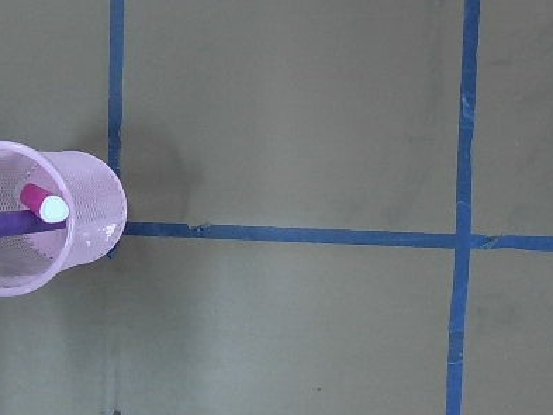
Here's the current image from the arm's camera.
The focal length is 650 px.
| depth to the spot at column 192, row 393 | 47.5 cm |
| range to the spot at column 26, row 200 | 42.4 cm |
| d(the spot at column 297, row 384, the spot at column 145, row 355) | 11.3 cm |
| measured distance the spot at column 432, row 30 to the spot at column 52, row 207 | 26.8 cm |
